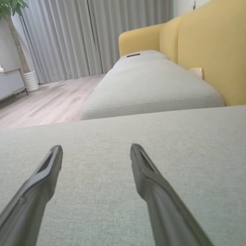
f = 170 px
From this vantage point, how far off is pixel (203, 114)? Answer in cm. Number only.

41.4

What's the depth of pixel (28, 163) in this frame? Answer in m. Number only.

0.298

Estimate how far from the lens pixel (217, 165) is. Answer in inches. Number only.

9.8

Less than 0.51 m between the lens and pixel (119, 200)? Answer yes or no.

Yes.

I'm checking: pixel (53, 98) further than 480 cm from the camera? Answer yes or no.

No.

